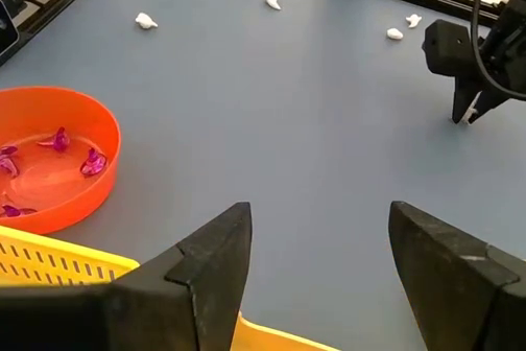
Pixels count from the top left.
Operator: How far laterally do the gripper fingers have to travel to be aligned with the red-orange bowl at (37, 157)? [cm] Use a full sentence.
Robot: The arm's lateral step to align the jaws with the red-orange bowl at (37, 157) is 21.9 centimeters left.
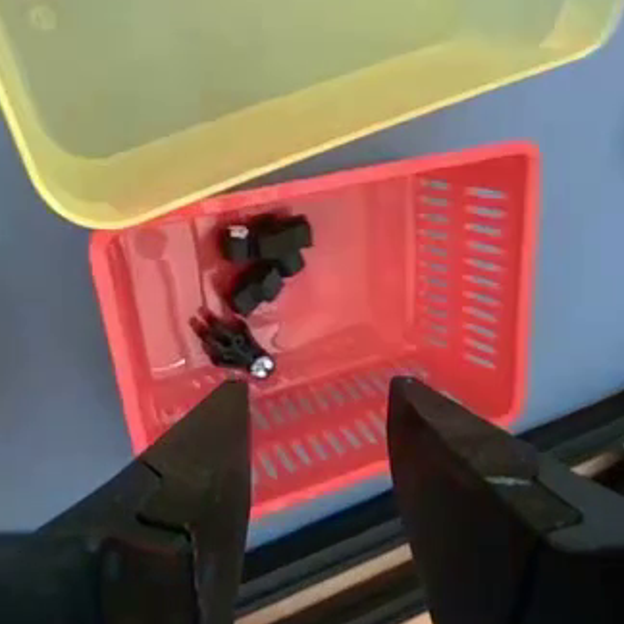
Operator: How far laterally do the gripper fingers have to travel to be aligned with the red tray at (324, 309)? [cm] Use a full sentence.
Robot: The arm's lateral step to align the jaws with the red tray at (324, 309) is 1.6 centimeters right.
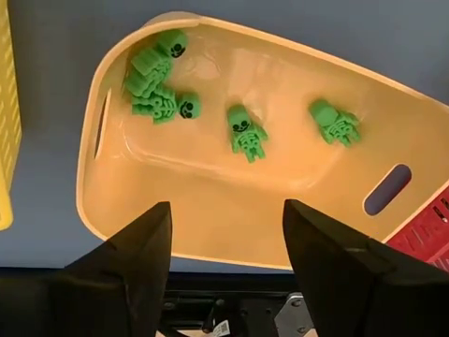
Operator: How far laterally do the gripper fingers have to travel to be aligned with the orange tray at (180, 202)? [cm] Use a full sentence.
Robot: The arm's lateral step to align the jaws with the orange tray at (180, 202) is 2.1 centimeters left.
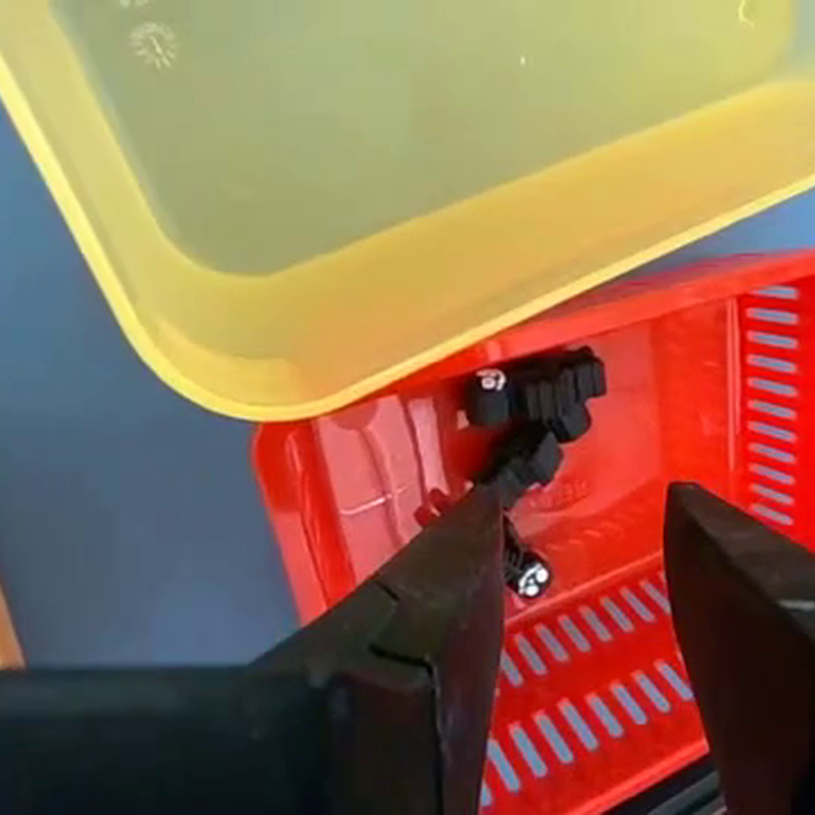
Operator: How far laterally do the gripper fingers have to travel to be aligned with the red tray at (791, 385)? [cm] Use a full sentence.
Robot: The arm's lateral step to align the jaws with the red tray at (791, 385) is 6.6 centimeters right.
